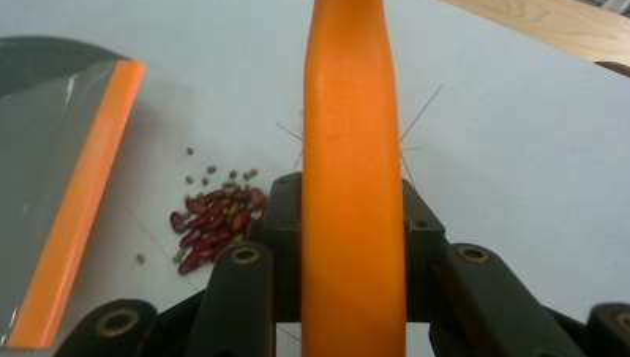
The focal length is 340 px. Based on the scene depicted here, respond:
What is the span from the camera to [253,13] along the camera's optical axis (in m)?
0.304

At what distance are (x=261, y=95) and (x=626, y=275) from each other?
24.2 centimetres

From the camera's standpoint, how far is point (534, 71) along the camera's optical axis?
9.92 inches

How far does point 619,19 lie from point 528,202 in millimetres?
226

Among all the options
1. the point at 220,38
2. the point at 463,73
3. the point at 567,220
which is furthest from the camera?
the point at 220,38

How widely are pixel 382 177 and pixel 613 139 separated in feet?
0.743

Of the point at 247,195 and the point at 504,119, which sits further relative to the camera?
the point at 504,119

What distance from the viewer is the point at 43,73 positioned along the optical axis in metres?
0.255

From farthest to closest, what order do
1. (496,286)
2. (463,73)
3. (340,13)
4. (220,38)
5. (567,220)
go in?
1. (220,38)
2. (463,73)
3. (567,220)
4. (340,13)
5. (496,286)

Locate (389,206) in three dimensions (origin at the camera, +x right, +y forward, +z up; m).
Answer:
(0.016, 0.075, -0.006)

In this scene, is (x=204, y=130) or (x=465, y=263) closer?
(x=465, y=263)

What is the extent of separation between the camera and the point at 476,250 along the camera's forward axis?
7.4 cm

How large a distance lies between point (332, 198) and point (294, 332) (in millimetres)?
123

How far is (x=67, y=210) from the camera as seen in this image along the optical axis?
0.174 metres

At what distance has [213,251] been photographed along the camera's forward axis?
0.193 m

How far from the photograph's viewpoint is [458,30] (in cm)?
27.7

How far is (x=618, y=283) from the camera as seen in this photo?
0.178 metres

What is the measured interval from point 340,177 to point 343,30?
1.50 inches

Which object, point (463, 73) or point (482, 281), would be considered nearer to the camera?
point (482, 281)

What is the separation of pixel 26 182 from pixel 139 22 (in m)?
0.169

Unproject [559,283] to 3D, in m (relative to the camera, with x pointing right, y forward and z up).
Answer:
(0.127, 0.179, -0.055)

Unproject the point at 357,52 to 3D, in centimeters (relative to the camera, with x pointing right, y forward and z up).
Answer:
(1.0, 8.5, 3.1)

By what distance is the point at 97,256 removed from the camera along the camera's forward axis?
0.656ft
